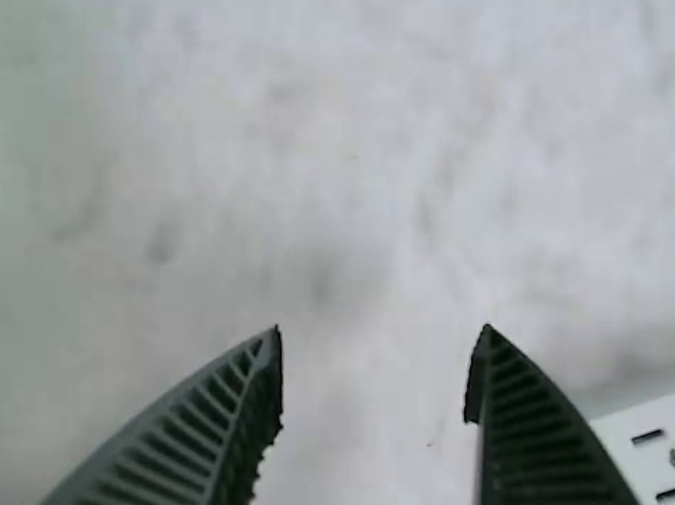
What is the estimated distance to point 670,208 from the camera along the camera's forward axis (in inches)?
5.67

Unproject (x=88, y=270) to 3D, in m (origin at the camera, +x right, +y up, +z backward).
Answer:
(-0.059, -0.004, -0.151)

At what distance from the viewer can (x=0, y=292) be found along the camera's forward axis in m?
0.153

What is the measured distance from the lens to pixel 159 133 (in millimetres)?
150

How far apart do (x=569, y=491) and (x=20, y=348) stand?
12.4 cm

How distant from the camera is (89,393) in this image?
0.152m

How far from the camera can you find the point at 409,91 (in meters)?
0.146

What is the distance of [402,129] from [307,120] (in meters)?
0.022

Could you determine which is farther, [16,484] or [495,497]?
[16,484]

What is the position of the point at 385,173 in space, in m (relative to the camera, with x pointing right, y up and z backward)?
(0.011, 0.018, -0.147)

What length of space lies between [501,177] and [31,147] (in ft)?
0.365

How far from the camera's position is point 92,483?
0.087m

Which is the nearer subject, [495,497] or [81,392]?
[495,497]

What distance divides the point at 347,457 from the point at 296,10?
10.3 cm

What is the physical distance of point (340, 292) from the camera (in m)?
0.148

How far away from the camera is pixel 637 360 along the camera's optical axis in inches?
5.70

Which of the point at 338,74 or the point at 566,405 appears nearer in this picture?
the point at 566,405

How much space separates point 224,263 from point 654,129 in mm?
100

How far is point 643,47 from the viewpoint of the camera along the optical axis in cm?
14.3

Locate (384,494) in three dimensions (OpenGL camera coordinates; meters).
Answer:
(0.010, -0.054, -0.148)

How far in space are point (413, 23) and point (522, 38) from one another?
0.024 meters
